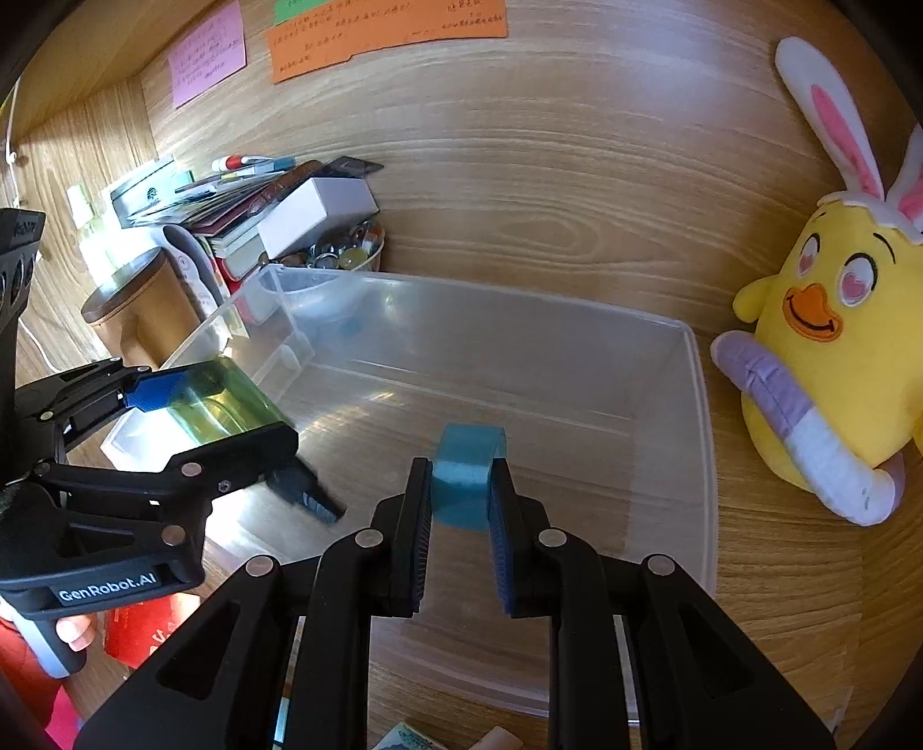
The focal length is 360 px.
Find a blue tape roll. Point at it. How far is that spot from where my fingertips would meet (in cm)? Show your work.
Where the fingertips would meet: pixel (458, 481), depth ~ 12.9 cm
Blue tape roll: pixel (466, 452), depth ~ 11.5 cm
Forward = object depth - fingertip depth = 11.5 - 12.9 = -1.4 cm
Right of the fingertips ~ 0.3 cm
Down from the fingertips ~ -1.4 cm
Straight-line distance = sqrt(forward**2 + right**2 + down**2) = sqrt((-1.4)**2 + 0.3**2 + (-1.4)**2) = 2.0 cm
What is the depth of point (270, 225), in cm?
23.2
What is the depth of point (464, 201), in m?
0.25
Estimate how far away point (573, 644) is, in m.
0.05
